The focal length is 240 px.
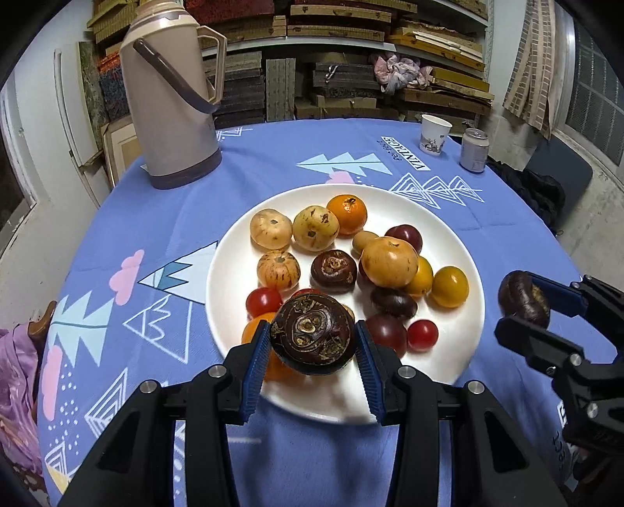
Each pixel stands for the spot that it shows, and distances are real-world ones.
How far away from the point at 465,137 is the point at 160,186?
63.2 cm

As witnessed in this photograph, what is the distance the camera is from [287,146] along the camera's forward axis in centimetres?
45.2

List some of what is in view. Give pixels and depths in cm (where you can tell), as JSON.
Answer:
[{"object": "orange", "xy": [250, 330]}, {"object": "beige thermos", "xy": [172, 98], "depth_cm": 25.9}, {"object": "dark brown water chestnut", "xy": [312, 334]}, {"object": "white plate", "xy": [434, 365], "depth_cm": 16.6}, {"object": "blue tablecloth", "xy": [254, 172], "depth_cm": 38.5}, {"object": "can", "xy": [474, 150], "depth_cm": 38.3}]

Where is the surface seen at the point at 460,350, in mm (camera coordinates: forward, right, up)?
(161, 120, -69)

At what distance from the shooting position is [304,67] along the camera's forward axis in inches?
45.27

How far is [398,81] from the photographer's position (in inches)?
38.00

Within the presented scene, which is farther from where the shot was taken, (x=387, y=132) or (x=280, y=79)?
(x=280, y=79)

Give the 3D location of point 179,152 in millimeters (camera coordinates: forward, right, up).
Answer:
(336, -232, 197)

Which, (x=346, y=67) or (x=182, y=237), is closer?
(x=182, y=237)

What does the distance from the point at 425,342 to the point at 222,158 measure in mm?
475

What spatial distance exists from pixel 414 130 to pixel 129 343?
0.777 metres

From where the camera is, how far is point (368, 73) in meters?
1.010

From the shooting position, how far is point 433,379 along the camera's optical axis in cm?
15.1

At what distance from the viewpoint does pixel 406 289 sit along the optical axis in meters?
0.197

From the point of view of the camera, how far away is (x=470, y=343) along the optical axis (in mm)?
159

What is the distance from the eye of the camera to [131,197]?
1.170 feet

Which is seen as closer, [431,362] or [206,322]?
[431,362]

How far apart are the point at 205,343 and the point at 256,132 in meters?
0.509
